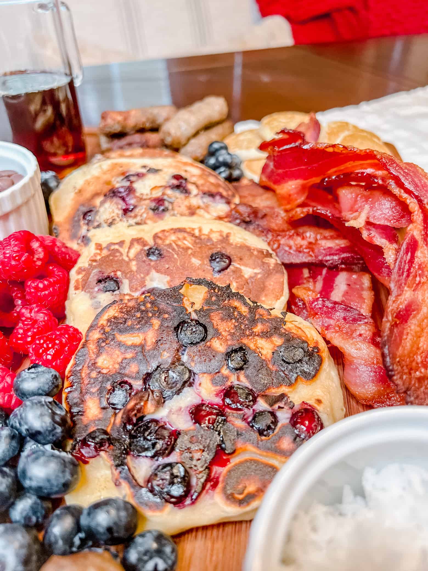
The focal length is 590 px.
Q1. Hey, how wide's the blueberry pancake at [194, 402]?
A1. 8.8 cm

Q2. Hey, how wide's the fresh blueberry at [48, 472]?
A2. 1.8 cm

Q3. distance the fresh blueberry at [48, 472] and the blueberry pancake at [194, 402]
A3. 4.8 cm

